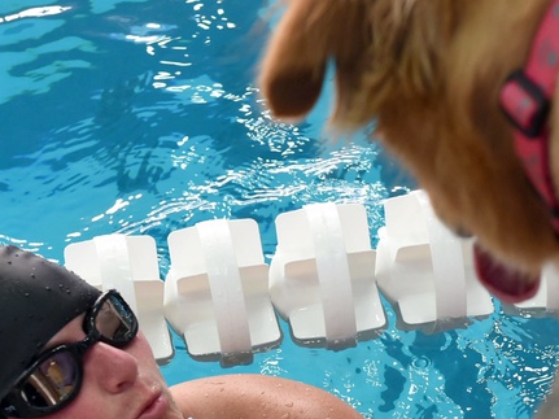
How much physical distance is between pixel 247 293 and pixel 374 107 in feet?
7.41

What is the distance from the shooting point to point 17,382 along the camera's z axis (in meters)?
2.54

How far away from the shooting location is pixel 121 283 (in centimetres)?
377

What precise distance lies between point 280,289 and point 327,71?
2.16 meters

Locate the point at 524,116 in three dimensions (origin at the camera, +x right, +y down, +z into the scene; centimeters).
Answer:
(30, -11, 143)

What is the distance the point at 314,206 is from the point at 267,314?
39 cm

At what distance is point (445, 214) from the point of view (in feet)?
5.57

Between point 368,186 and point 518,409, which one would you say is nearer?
point 518,409

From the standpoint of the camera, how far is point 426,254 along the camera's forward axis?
12.3 ft

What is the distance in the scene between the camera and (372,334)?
3744 mm

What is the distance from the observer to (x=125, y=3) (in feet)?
19.2

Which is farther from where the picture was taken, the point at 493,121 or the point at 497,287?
the point at 497,287

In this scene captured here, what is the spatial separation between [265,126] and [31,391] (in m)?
2.71

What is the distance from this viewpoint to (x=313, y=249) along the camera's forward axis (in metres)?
3.78

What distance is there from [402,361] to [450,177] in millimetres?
2579

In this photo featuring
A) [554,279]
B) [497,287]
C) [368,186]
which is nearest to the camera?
[497,287]

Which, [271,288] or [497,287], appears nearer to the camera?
[497,287]

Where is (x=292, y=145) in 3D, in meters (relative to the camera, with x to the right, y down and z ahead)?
(0.06, -0.27, 4.99)

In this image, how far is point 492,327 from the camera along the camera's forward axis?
4152 millimetres

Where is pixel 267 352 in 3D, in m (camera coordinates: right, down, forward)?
(-0.04, 0.47, 3.87)

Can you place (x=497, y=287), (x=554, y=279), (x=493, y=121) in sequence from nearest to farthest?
(x=493, y=121) < (x=497, y=287) < (x=554, y=279)

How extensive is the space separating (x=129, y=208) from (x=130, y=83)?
0.80 metres

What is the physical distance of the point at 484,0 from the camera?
148 centimetres
